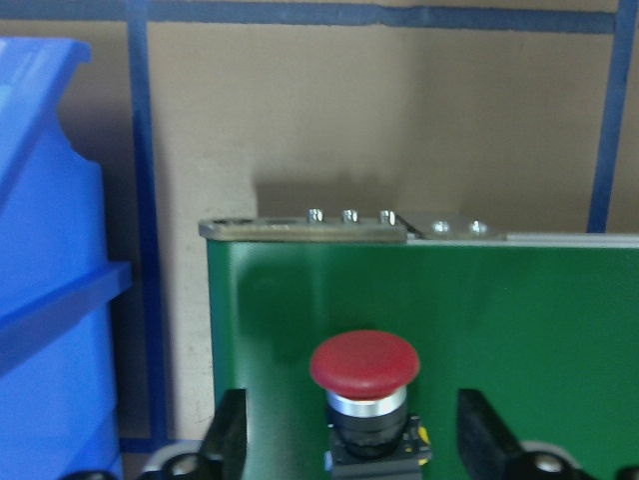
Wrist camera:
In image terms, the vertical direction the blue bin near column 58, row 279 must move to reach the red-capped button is down.
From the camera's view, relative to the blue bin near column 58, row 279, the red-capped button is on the right.
